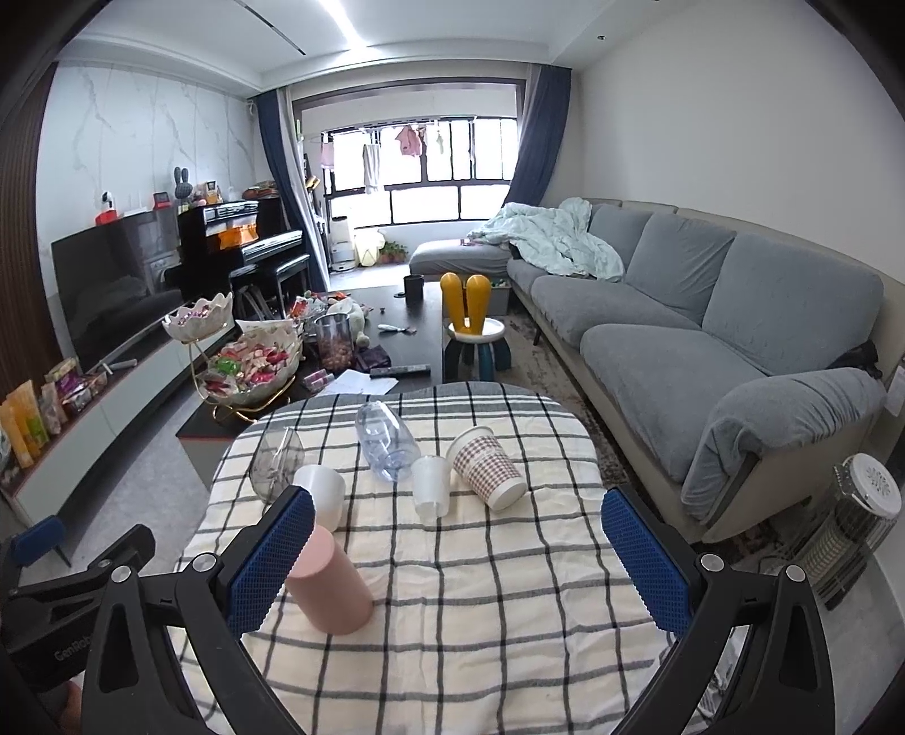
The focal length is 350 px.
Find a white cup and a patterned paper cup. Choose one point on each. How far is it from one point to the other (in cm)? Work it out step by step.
White cup: at (325, 483), depth ≈ 37.3 cm
Patterned paper cup: at (475, 455), depth ≈ 40.8 cm
Gap across the image ≈ 17.7 cm
Depth gap = 40.8 - 37.3 = 3.5 cm
Straight-line distance = sqrt(gap across the image^2 + depth gap^2) = sqrt(17.7^2 + 3.5^2) = 18.0 cm
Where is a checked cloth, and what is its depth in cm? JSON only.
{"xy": [510, 621], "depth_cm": 27.9}
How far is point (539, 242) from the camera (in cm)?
216.6
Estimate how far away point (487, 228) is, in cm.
288.3
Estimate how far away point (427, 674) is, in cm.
23.3
